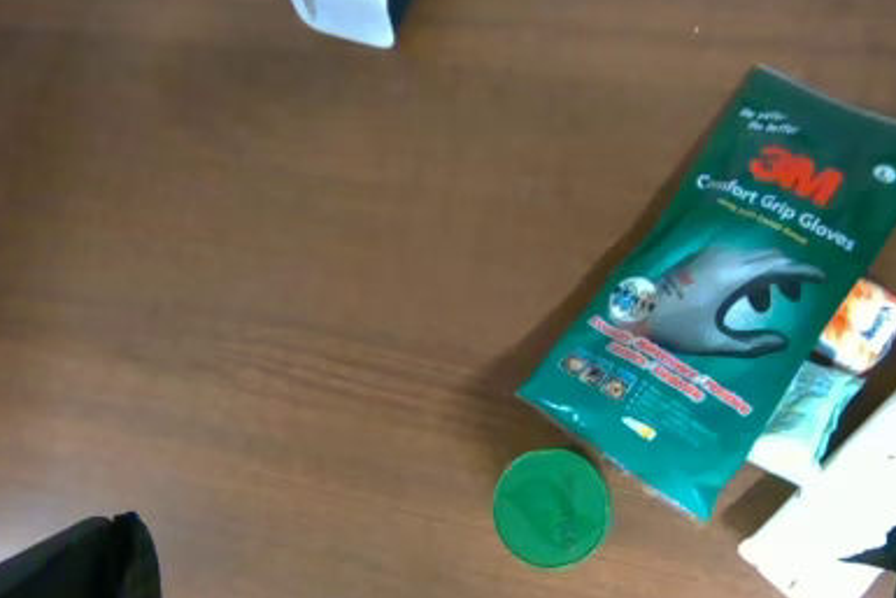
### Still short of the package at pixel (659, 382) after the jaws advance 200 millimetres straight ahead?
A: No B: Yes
B: Yes

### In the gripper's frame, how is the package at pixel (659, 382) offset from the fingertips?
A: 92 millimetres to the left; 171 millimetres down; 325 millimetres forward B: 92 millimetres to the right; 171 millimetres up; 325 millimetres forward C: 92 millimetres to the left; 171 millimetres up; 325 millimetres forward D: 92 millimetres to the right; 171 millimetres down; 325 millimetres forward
D: 92 millimetres to the right; 171 millimetres down; 325 millimetres forward

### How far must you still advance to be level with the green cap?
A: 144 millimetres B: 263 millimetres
B: 263 millimetres

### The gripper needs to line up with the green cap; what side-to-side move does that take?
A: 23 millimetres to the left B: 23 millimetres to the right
B: 23 millimetres to the right

